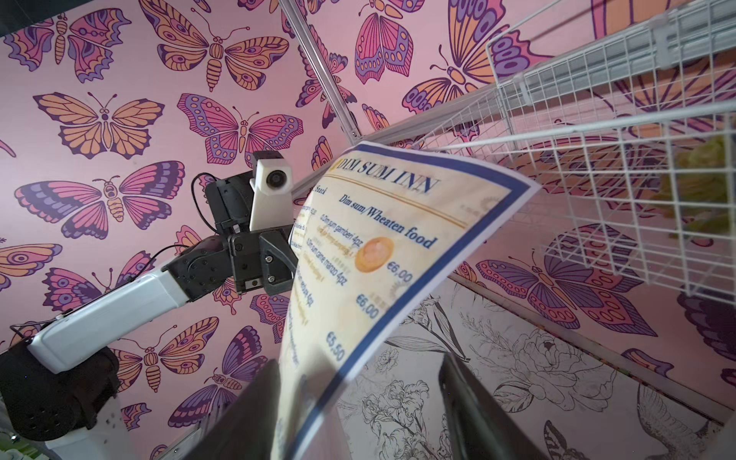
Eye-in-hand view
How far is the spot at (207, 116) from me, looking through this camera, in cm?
65.9 centimetres

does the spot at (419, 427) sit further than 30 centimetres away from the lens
yes

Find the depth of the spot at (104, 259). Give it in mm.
628 millimetres

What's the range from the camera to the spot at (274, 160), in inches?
11.0 inches

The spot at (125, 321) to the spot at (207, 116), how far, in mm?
511 millimetres

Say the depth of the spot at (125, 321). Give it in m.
0.322 metres

